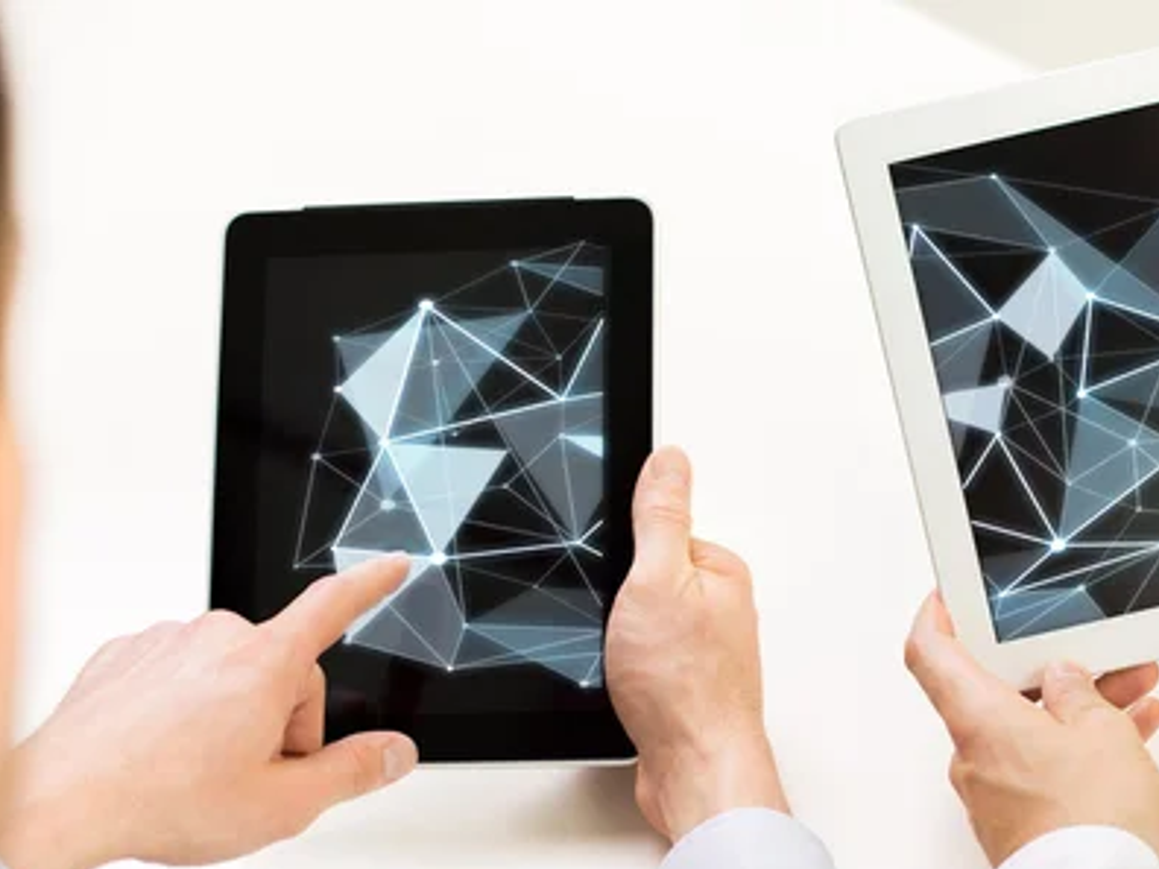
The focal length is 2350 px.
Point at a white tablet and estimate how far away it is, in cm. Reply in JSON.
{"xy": [1122, 361], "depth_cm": 98.8}
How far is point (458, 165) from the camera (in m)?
1.122
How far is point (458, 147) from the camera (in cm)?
112.6
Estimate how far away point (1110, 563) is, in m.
0.985
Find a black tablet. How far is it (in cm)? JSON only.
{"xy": [440, 457], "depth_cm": 99.8}
